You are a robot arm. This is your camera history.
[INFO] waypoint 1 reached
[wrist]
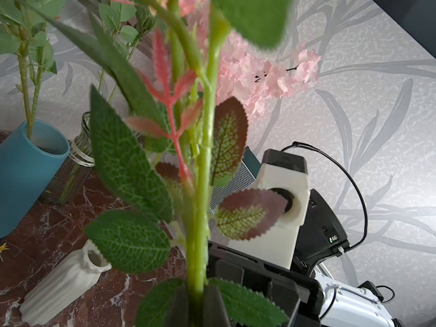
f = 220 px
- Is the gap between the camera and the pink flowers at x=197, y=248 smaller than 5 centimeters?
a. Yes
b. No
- b
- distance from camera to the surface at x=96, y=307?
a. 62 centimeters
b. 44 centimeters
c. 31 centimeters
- b
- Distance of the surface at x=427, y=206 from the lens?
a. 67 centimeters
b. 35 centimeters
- a
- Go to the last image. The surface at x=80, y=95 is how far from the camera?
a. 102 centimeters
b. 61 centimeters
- b
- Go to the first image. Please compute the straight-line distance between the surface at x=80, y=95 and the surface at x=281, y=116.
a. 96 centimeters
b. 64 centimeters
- b
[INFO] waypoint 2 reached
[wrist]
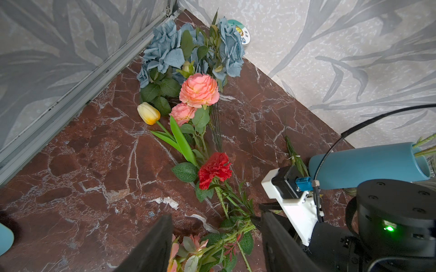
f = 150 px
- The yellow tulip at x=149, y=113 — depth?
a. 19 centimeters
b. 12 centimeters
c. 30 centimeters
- c
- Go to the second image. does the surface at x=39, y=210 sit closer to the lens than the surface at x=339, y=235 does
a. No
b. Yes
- a
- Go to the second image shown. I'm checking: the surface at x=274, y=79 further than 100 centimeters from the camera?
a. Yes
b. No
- b
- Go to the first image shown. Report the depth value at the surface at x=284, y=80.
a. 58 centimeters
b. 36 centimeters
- a
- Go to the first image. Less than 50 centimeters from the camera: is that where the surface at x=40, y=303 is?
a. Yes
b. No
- a
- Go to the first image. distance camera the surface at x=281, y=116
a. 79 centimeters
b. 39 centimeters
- a
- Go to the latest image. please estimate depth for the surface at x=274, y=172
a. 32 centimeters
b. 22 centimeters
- b
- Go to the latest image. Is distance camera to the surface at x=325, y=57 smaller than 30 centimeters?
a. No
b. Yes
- a
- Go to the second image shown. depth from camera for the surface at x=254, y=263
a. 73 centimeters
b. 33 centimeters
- b
